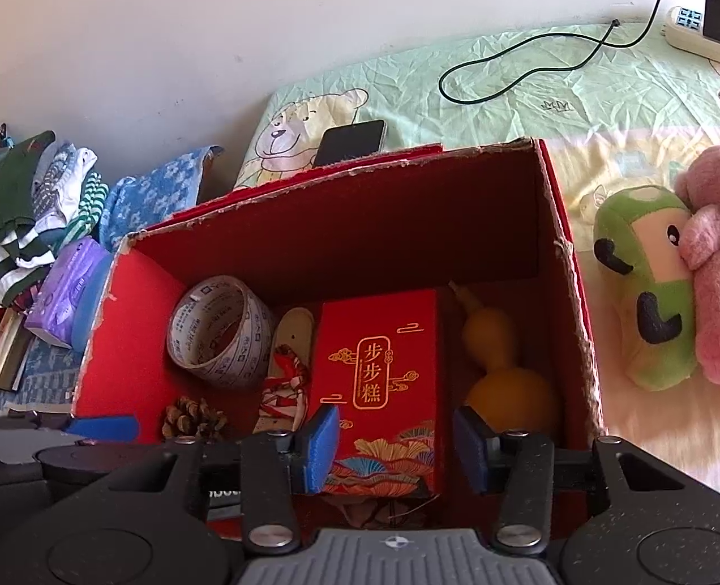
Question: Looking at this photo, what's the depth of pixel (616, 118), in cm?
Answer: 33.8

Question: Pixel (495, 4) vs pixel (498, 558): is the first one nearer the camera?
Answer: no

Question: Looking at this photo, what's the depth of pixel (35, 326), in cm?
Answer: 45.3

